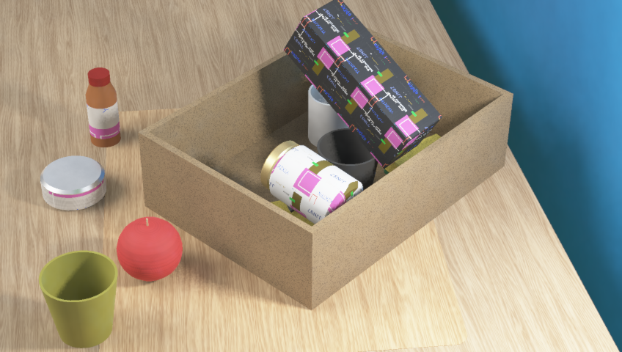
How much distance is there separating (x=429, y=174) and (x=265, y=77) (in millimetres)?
291

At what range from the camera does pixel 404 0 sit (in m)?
2.138

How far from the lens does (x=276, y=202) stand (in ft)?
5.345

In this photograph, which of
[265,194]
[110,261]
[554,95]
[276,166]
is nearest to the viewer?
[110,261]

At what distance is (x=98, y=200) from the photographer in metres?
1.682

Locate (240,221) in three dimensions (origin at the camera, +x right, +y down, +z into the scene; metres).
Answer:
(-0.086, 0.055, 1.542)

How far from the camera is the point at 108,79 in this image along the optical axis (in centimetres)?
173.8

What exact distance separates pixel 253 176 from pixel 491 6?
1.927 feet

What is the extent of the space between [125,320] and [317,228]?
0.849ft

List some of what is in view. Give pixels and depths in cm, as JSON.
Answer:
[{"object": "jar", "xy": [307, 181], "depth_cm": 154.1}, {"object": "bottle", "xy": [102, 109], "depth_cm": 175.1}]

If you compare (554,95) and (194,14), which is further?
(194,14)

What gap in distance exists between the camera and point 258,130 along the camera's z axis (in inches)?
70.43

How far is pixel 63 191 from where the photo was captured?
165.2cm

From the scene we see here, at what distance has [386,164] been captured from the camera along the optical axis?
63.72 inches

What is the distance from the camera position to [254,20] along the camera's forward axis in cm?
208.1

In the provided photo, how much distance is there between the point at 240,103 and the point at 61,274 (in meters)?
0.385

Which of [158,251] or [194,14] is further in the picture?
[194,14]

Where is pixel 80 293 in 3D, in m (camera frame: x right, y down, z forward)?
(-0.274, 0.140, 1.502)
